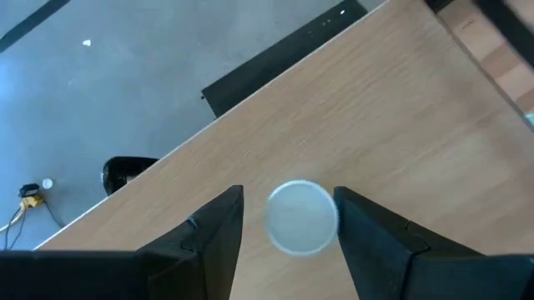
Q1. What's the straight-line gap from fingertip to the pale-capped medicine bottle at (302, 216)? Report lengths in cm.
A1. 1.7 centimetres away.

